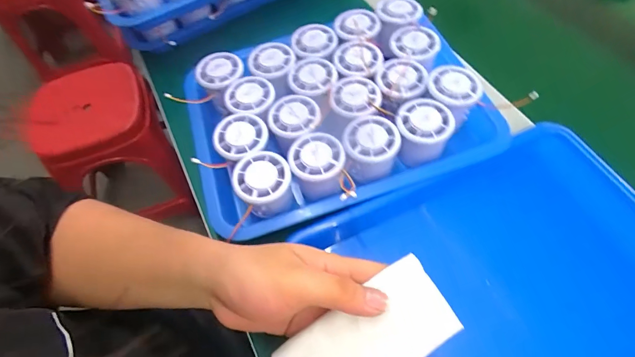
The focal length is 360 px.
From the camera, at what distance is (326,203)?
14.11 inches

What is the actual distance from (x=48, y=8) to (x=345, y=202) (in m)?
0.617

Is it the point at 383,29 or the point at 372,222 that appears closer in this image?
the point at 372,222

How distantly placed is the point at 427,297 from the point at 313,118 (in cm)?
21.3

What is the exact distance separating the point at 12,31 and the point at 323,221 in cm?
68.0

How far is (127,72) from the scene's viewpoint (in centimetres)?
69.6

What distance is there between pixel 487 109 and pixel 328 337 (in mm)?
277

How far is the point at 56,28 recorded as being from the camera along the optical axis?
615 mm

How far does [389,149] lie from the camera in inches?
13.94

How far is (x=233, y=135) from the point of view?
37.4cm

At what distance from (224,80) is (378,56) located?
0.598 feet

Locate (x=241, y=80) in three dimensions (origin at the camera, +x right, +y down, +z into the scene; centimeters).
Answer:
(-8.9, -11.5, 41.5)

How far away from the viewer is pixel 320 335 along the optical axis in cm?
26.8

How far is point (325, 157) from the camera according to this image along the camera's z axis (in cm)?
35.3

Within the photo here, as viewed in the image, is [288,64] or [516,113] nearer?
[516,113]

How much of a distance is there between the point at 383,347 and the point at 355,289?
4.4 centimetres

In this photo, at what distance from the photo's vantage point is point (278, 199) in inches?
13.73

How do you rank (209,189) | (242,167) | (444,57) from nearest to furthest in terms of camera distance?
1. (242,167)
2. (444,57)
3. (209,189)

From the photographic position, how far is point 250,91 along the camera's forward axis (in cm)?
40.6

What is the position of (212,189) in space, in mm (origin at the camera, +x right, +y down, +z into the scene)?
(-139, 15, 472)

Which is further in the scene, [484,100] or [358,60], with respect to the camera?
[358,60]

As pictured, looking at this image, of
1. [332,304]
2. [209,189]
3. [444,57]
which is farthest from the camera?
[209,189]

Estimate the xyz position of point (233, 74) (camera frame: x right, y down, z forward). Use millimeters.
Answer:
(-100, -124, 422)
